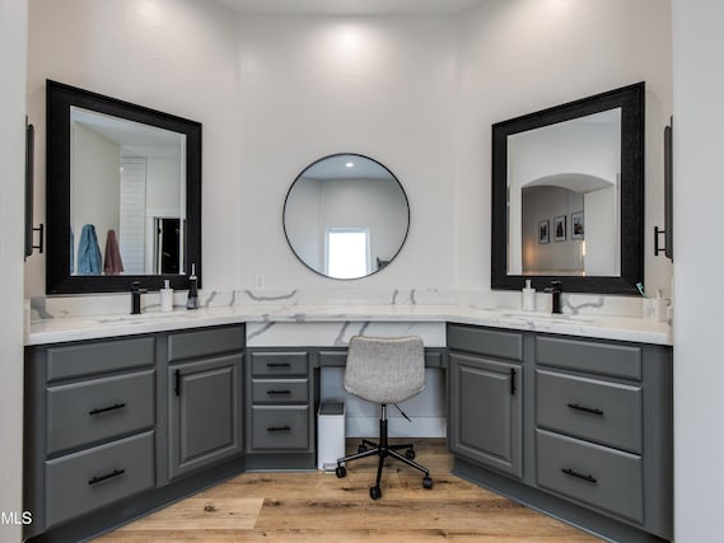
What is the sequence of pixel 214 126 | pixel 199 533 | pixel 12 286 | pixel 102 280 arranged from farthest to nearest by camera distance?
pixel 214 126 → pixel 102 280 → pixel 199 533 → pixel 12 286

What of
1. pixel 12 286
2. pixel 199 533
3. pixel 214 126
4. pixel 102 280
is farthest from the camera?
pixel 214 126

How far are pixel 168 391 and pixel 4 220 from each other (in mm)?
1016

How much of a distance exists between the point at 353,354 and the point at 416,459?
959 mm

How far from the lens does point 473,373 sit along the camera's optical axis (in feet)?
7.12

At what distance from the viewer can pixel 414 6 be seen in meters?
2.80

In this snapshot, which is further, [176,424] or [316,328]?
[316,328]

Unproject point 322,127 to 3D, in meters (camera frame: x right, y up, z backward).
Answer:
(-0.30, 1.08, -2.86)

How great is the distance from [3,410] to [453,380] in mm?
2078

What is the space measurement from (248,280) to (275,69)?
1.60 metres

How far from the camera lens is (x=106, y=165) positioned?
86.8 inches

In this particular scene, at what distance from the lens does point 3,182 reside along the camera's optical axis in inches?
53.6

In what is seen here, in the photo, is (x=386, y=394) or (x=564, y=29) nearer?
(x=386, y=394)

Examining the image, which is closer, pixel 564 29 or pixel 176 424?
pixel 176 424

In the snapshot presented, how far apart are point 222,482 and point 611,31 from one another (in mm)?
3428

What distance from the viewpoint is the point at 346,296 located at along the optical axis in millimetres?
2857

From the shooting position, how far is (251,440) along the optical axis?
87.2 inches

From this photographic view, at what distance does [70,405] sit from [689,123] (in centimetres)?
270

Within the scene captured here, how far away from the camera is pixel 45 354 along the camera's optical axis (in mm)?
1525

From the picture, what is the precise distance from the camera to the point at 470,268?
2818 millimetres

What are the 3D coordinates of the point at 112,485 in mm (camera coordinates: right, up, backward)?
(-1139, -975, -1693)

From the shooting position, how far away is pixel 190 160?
8.46 feet

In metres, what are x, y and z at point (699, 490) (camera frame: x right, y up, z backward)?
(1.24, -0.81, -1.45)
